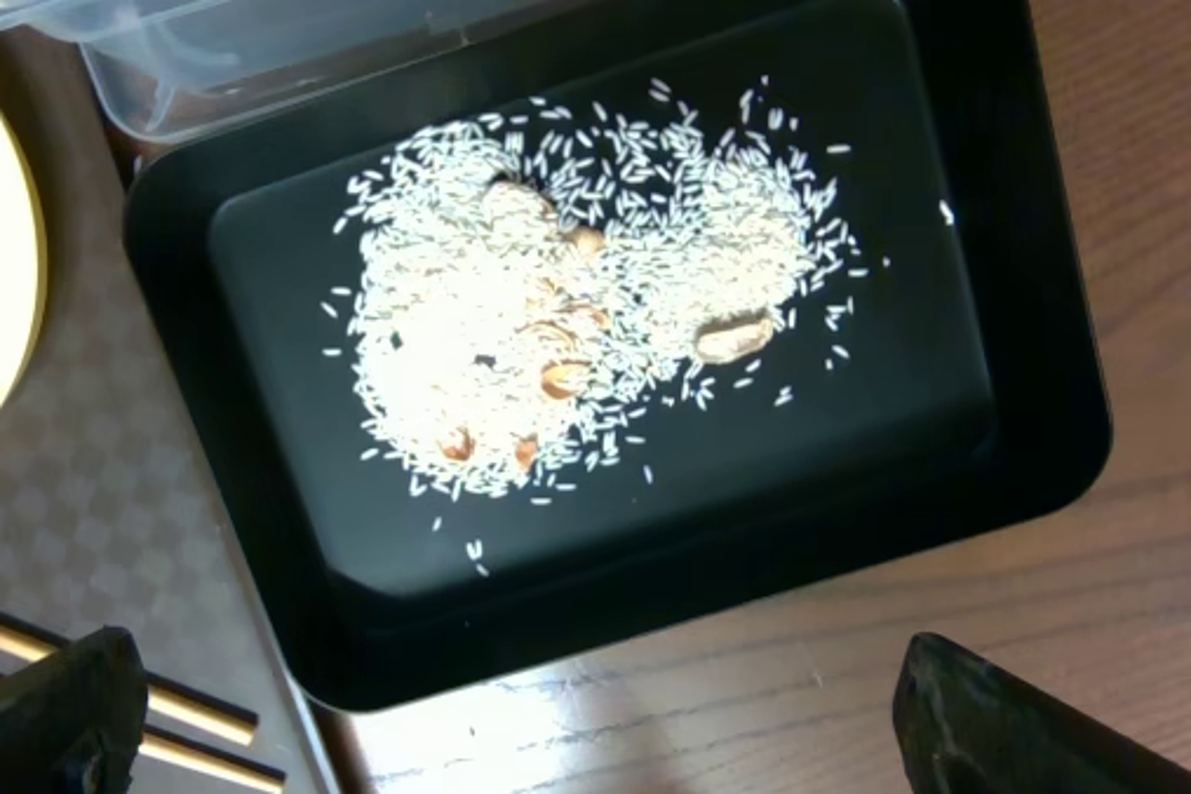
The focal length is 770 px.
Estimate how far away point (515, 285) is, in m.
0.26
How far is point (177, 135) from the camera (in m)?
0.26
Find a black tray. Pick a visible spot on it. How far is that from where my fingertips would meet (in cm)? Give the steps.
Where the fingertips would meet: at (508, 699), depth ≈ 9.5 cm
Black tray: at (936, 442), depth ≈ 27.3 cm
Ahead = object depth - fingertip depth = 27.3 - 9.5 = 17.8 cm
Right of the fingertips ≈ 15.4 cm
Down from the fingertips ≈ -2.6 cm
Distance = sqrt(ahead^2 + right^2 + down^2) = sqrt(17.8^2 + 15.4^2 + (-2.6)^2) = 23.7 cm
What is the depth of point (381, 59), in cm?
25.1
